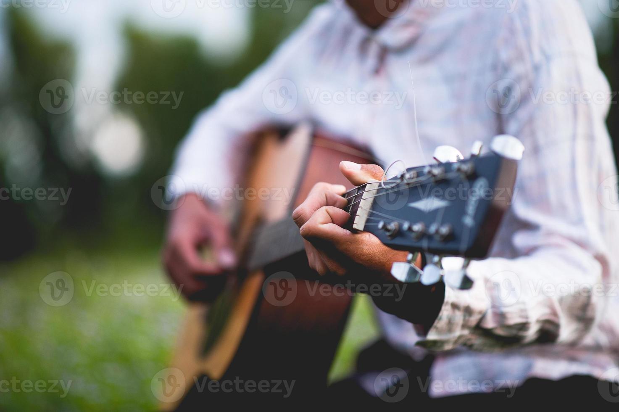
The guitar headstock: less than 30 cm from camera? -> no
The acoustic guitar or point column 432, row 236, farther from camera? -> the acoustic guitar
Compute the depth of point column 190, row 186 in camera coordinates. -> 133.5 cm
What distance is point column 541, row 148 from the camera at? -> 77.4 cm
how far away is point column 430, row 68 from the camera in this shot -> 95.1 cm
Measure point column 541, row 148 to the guitar headstock at column 442, row 204, straight line. -> 29.9 cm
How far is it from point column 190, row 186 over to the acoustic guitar at column 281, row 273? -> 50.4 cm
